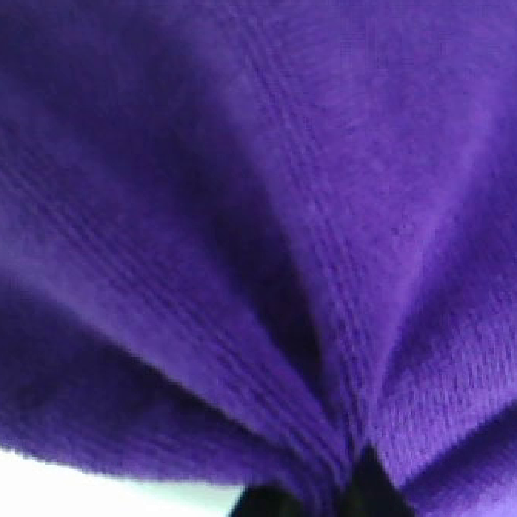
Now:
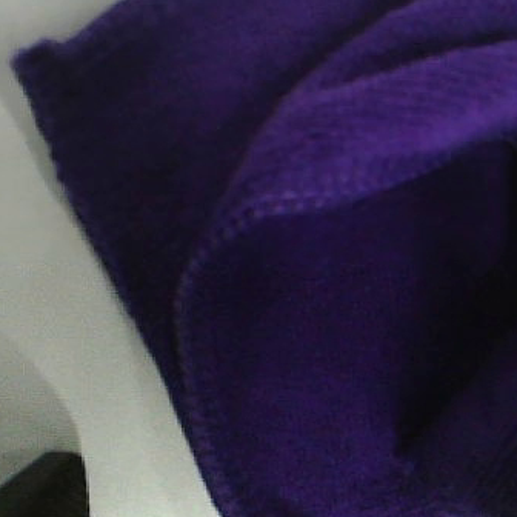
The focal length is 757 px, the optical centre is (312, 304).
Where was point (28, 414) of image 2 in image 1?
out of view
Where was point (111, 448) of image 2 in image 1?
out of view
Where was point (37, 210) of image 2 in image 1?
out of view
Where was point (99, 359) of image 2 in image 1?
out of view
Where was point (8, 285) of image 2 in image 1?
out of view
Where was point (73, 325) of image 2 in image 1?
out of view
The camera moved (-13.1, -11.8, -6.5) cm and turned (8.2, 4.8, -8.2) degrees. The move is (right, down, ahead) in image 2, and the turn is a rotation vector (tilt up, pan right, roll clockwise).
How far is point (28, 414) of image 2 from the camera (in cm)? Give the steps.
In image 1: out of view, so can't triangulate
Depth ≈ 11.9 cm
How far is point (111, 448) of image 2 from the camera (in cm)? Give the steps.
In image 1: out of view, so can't triangulate
Depth ≈ 12.5 cm
